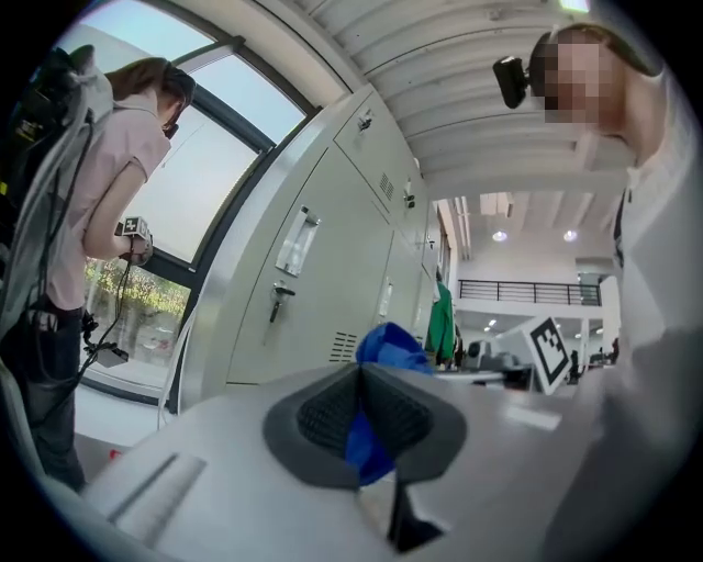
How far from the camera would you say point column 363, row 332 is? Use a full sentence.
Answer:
The depth at point column 363, row 332 is 0.383 m.
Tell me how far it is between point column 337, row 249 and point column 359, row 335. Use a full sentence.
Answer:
The actual distance between point column 337, row 249 and point column 359, row 335 is close to 0.202 m.
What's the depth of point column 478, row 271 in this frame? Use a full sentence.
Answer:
From the lens, point column 478, row 271 is about 5.156 m away.
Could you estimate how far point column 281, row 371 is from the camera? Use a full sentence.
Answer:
Point column 281, row 371 is at a depth of 0.223 m.
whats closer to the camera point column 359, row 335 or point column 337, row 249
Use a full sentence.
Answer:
When point column 359, row 335 and point column 337, row 249 are compared by distance to the camera, the closer is point column 337, row 249.
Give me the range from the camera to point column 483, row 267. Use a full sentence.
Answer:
The depth at point column 483, row 267 is 5.047 m.
